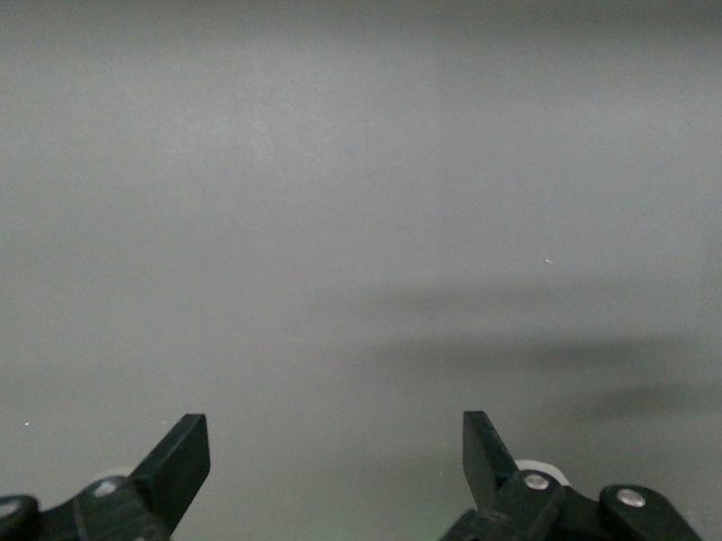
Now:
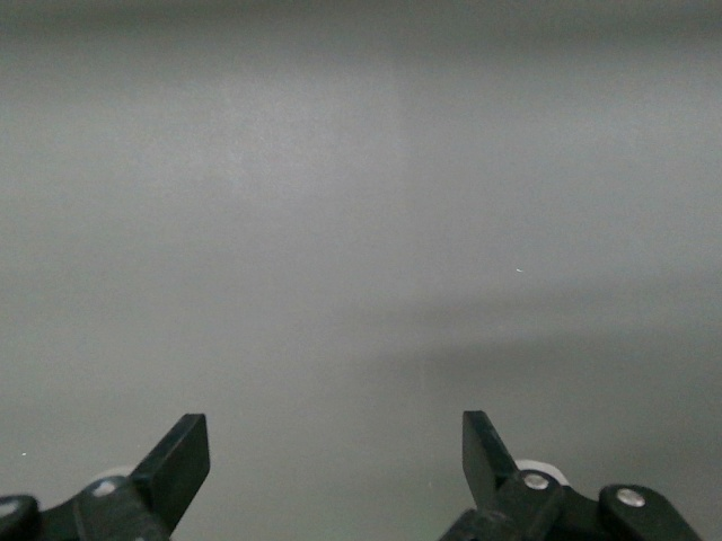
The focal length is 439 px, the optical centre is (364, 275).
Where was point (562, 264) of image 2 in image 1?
[593, 257]
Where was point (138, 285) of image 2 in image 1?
[151, 256]
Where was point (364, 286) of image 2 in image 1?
[388, 269]
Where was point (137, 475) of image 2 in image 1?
on the gripper
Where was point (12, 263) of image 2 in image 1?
[19, 225]
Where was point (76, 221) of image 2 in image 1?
[88, 185]
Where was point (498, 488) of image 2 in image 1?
on the gripper
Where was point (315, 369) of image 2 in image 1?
[332, 352]
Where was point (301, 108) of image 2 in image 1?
[334, 78]
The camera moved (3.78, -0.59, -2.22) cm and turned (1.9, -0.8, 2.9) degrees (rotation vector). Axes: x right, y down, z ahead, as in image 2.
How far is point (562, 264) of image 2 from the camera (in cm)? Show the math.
In image 1: (593, 257)
Lens distortion: small
Corrected for the turn = (593, 257) rotated by (-1.9, 0.8, -2.9) degrees = (600, 260)
Parallax in x = 600 − 562 = 38 px
Pixels from centre = 600 − 364 = 236 px
Depth = (focal length × move right − pixels from centre × move ahead) / parallax = (439 × 3.78 − 236 × (-2.22)) / 38 = (1659.42 − (-523.92)) / 38 = 2183.34 / 38 = 57.5 cm
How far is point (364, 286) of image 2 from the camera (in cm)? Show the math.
In image 1: (388, 269)
Lens distortion: small
Corrected for the turn = (388, 269) rotated by (-1.9, 0.8, -2.9) degrees = (394, 282)
Parallax in x = 394 − 364 = 30 px
Pixels from centre = 394 − 364 = 30 px
Depth = (focal length × move right − pixels from centre × move ahead) / parallax = (439 × 3.78 − 30 × (-2.22)) / 30 = (1659.42 − (-66.6)) / 30 = 1726.02 / 30 = 57.5 cm
